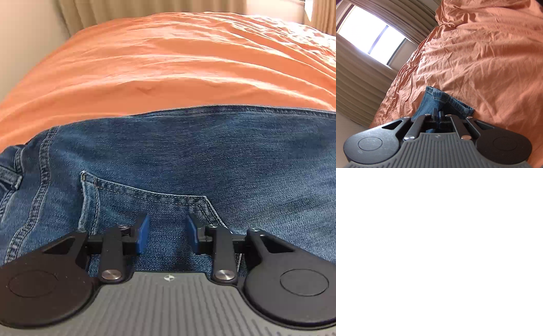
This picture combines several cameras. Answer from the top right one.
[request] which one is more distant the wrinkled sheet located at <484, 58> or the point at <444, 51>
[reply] the point at <444, 51>
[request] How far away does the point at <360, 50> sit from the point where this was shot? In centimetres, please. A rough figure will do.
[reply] 107 cm
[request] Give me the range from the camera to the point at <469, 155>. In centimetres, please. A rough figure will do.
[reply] 4 cm
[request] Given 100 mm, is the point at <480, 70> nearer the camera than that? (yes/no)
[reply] no
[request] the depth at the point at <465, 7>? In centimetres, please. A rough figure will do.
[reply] 36 cm
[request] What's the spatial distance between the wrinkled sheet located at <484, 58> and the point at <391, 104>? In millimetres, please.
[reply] 635 mm
